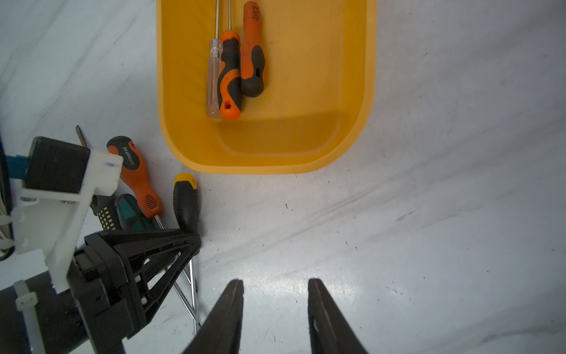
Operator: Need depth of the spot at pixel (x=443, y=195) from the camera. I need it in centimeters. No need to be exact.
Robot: 16 cm
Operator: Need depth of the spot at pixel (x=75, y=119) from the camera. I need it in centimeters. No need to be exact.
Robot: 29 cm
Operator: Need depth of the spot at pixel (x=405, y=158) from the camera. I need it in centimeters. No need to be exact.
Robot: 17 cm
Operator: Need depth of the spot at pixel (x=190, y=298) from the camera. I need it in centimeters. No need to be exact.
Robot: 24 cm
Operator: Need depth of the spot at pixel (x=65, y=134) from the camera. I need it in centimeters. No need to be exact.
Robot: 30 cm
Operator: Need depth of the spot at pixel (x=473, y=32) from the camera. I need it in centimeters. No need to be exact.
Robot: 16 cm
